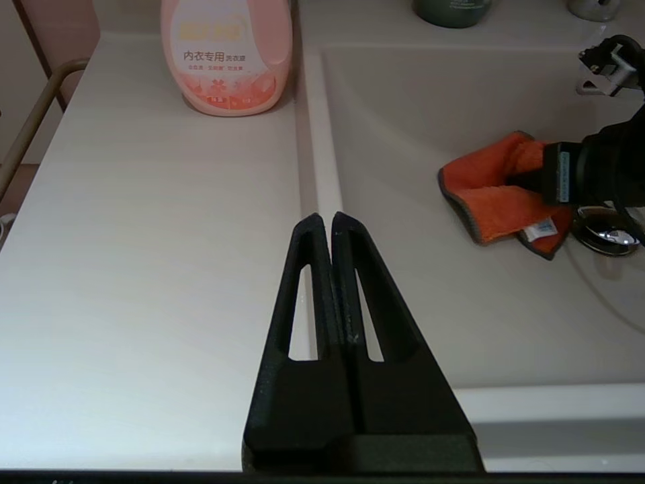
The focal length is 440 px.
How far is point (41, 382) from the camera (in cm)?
26.7
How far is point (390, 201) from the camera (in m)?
0.436
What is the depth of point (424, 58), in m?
0.437
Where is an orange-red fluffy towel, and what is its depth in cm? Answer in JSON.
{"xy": [501, 209], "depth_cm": 41.1}
